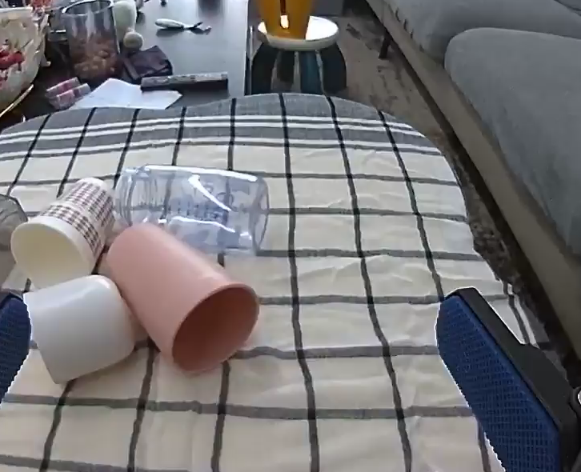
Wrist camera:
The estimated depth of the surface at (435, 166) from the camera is 0.512 metres.
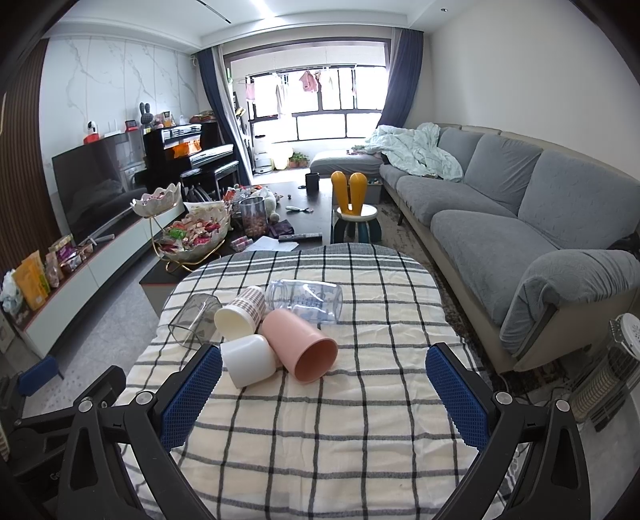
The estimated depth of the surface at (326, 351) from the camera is 0.336 metres.
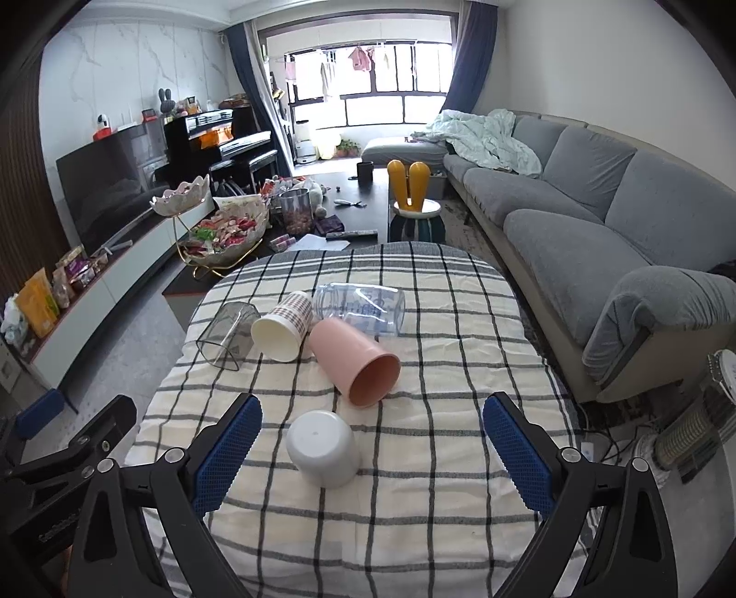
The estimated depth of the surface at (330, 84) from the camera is 3.138 metres.
